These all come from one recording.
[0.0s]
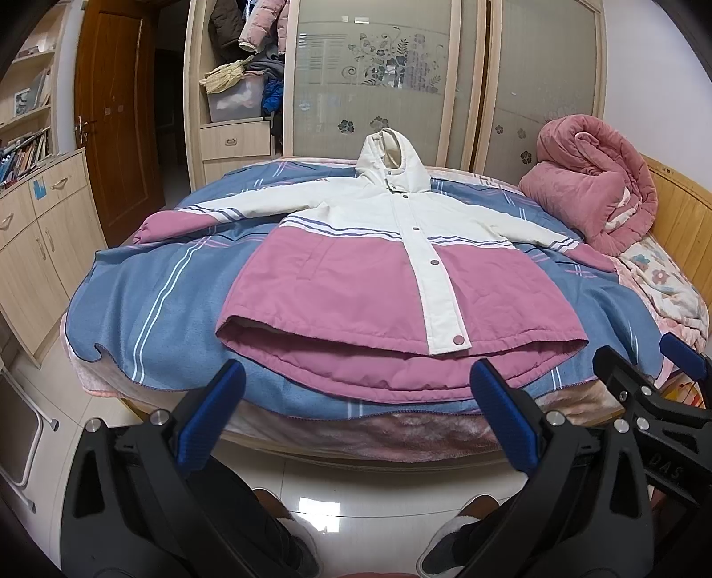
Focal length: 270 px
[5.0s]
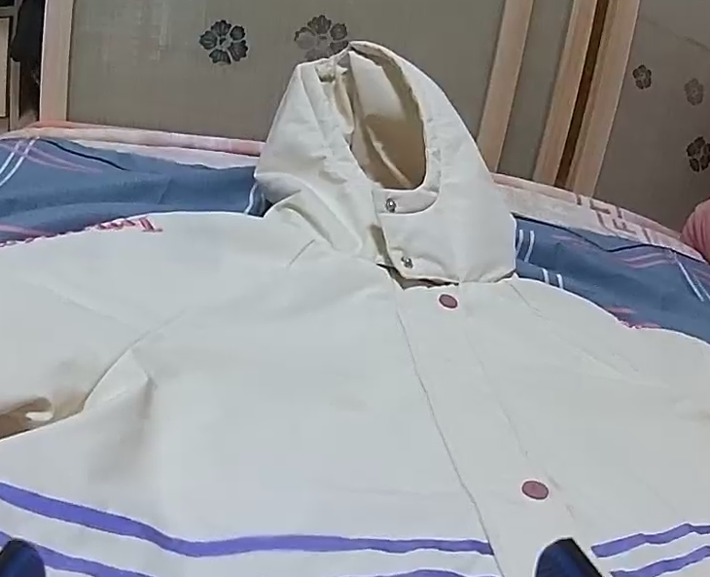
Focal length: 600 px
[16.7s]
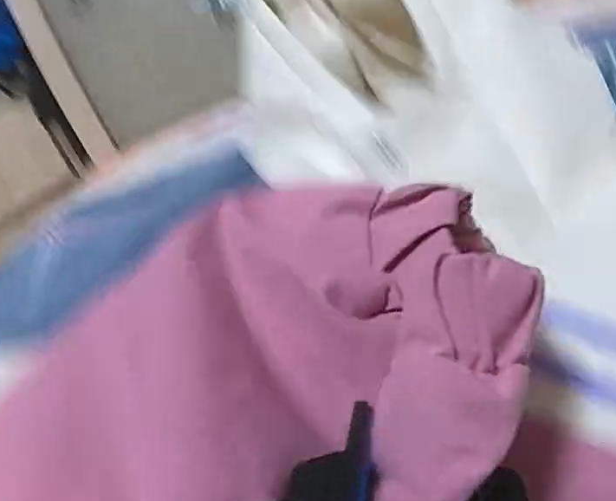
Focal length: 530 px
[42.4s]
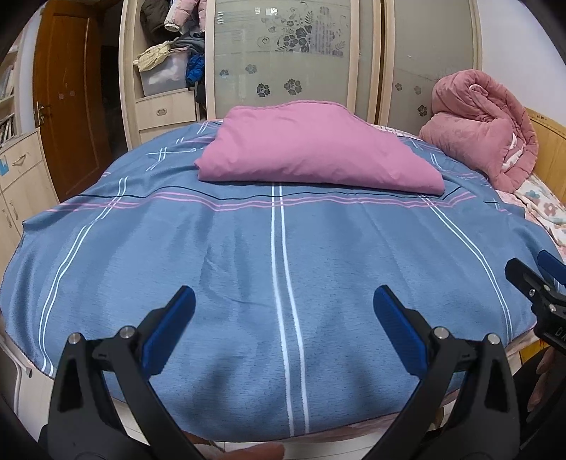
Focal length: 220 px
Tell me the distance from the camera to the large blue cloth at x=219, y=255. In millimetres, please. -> 234
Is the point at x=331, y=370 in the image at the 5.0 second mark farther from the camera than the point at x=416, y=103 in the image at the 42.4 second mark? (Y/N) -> N.
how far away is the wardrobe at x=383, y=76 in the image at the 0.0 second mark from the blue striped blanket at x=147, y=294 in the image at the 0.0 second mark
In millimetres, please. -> 1290
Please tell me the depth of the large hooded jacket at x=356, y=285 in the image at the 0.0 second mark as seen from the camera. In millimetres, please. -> 383
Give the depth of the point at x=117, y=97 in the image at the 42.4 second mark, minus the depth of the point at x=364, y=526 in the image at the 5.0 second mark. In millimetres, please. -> 1256
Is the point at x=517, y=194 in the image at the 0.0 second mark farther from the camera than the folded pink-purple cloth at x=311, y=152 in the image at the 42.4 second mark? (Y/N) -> Y.
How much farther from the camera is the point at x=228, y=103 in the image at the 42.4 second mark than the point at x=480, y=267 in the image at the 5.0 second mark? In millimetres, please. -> 534
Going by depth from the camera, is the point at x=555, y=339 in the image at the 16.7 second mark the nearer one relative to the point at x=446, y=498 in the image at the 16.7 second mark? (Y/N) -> N.
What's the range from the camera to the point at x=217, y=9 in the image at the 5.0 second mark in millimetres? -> 911
